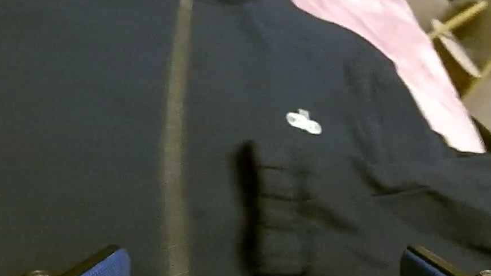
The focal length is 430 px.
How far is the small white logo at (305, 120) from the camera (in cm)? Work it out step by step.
Actual span ≈ 3.1 cm
Edge pixels: (287, 113), (322, 128)
Span in the image = √((322 - 287)² + (128 - 113)²) = 38 px
Depth = focal length · actual span / span in the image = 430 · 3.1 / 38 = 35.1 cm
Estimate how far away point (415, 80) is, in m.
0.59
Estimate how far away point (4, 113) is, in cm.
17.6
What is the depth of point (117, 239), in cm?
18.3
